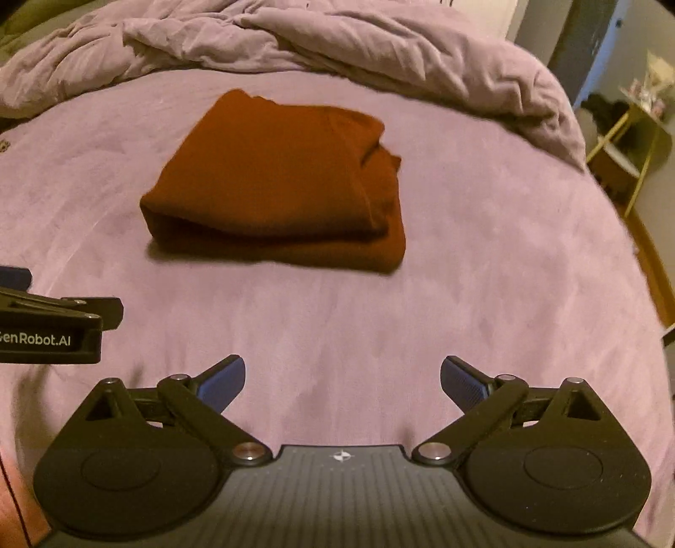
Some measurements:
Input: Range to the garment near (279, 186) in cm? Use a full sentence.
Output: The camera sees the garment near (279, 186) at a depth of 24.1 cm.
Input: dist the garment near (279, 186) to the spot at pixel (436, 195) in cm? Use a full sentence.
Output: A straight line from the garment near (279, 186) to the spot at pixel (436, 195) would be 18.0 cm long.
Input: Looking at this photo, what's the depth of the spot at pixel (253, 418) in cm? Use a full sentence.
Output: The spot at pixel (253, 418) appears at a camera distance of 17.9 cm.
Input: Can you tell me which is farther away, the spot at pixel (492, 374) or the spot at pixel (366, 150)? Use a full sentence.
Output: Measured from the camera, the farther of the spot at pixel (492, 374) and the spot at pixel (366, 150) is the spot at pixel (366, 150).
Input: i need the depth for the spot at pixel (378, 422)
Use cm. Use a full sentence.
Output: The spot at pixel (378, 422) has a depth from the camera of 18.4 cm.
Input: How far away from the viewer does the spot at pixel (436, 195) sit in cm? Use a full sentence.
Output: The z-distance from the camera to the spot at pixel (436, 195) is 33.0 cm.
Input: Find the depth of the spot at pixel (274, 47). Use cm. Use a full sentence.
Output: The distance from the camera to the spot at pixel (274, 47) is 51.0 cm.
Input: Could you estimate how far the spot at pixel (541, 139) is from the camera in cm? Use a full sentence.
Output: The camera sees the spot at pixel (541, 139) at a depth of 45.1 cm.
